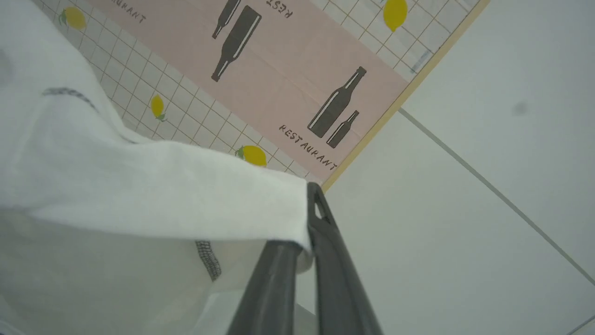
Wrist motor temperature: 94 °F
1. From the camera's viewpoint, is point column 435, row 318 closer in than point column 449, row 156?
No.
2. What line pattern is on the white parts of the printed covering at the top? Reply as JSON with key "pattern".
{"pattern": "grid"}
3. Estimate the distance from the camera to the point @ column 465, row 232. Answer in a sentence.
The point @ column 465, row 232 appears at a camera distance of 30.4 in.
4. What is the true 3D distance from the point @ column 465, row 232 to point column 189, row 19? Answer in a sentence.
A straight line from the point @ column 465, row 232 to point column 189, row 19 would be 40.8 in long.
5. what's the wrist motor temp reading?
The wrist motor temperature is 94 °F.
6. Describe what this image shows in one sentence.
A dark gripper holds or touches a white cloth with a grey stripe, with pale surfaces around it and a printed covering behind it.
7. What's the depth to point column 399, row 267? Answer in a sentence.
Measured from the camera, point column 399, row 267 is 32.8 in away.
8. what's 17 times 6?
102
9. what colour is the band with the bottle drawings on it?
Pale pink
